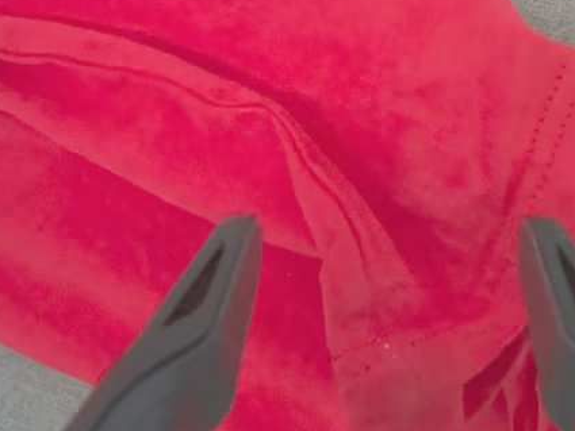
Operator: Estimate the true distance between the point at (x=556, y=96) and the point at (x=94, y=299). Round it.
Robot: ~14 centimeters
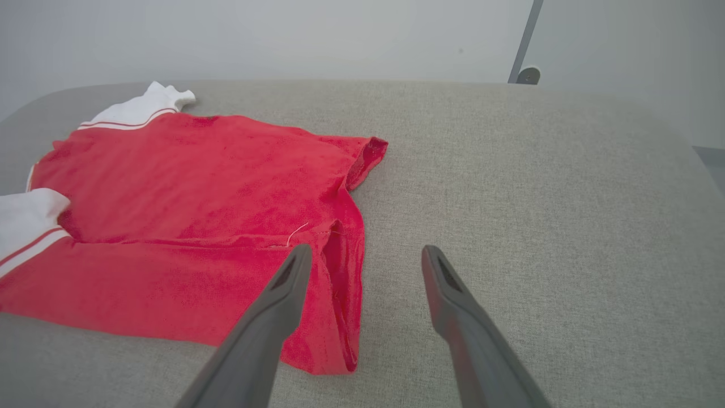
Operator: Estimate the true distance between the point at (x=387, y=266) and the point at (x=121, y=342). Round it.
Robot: ~22 centimeters
